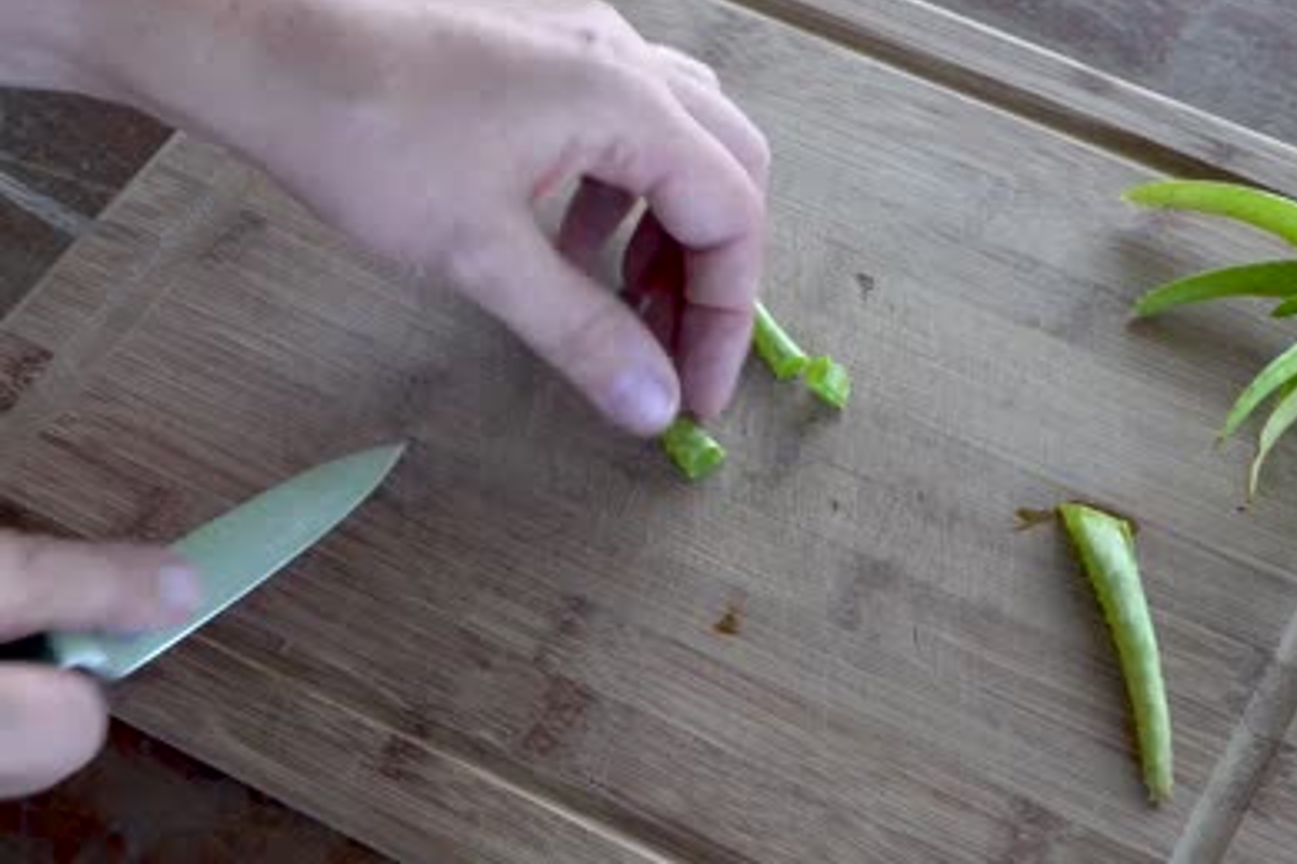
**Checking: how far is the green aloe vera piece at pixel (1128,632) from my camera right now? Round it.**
The depth is 23 inches.

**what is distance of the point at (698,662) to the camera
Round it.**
Approximately 23 inches.

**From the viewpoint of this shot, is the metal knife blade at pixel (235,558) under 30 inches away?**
yes

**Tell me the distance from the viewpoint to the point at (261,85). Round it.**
It's about 22 inches away.

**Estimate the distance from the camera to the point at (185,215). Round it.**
26 inches from the camera.

